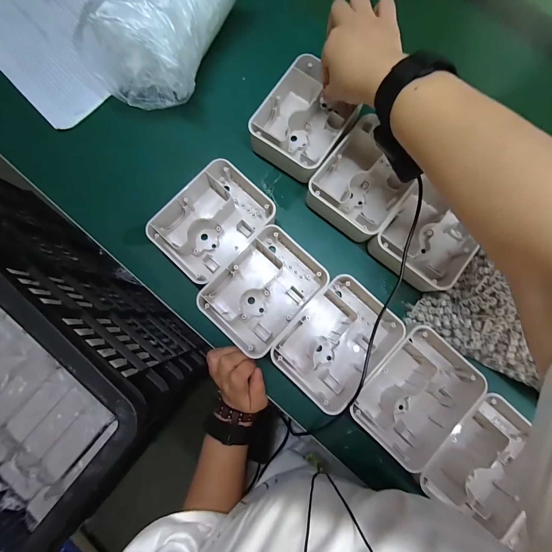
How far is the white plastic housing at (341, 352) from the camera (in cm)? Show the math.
Edges: (374, 296), (298, 387)
True size ≈ 13.6 cm
Apparent size = √((374 - 298)² + (387 - 296)²) = 119 px
Focal length ≈ 270 px
Depth = focal length × true size / apparent size = 270 × 13.6 / 119 = 30.9 cm
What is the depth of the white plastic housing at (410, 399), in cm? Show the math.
Edges: (459, 354), (380, 444)
True size ≈ 13.5 cm
Apparent size = √((459 - 380)² + (444 - 354)²) = 120 px
Depth = focal length × true size / apparent size = 270 × 13.5 / 120 = 30.4 cm
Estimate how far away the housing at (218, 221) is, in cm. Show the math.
Edges: (170, 259), (251, 182)
True size ≈ 13.6 cm
Apparent size = √((251 - 170)² + (259 - 182)²) = 112 px
Depth = focal length × true size / apparent size = 270 × 13.6 / 112 = 32.8 cm
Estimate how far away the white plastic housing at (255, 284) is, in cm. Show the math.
Edges: (303, 249), (223, 332)
True size ≈ 13.5 cm
Apparent size = √((303 - 223)² + (332 - 249)²) = 115 px
Depth = focal length × true size / apparent size = 270 × 13.5 / 115 = 31.7 cm
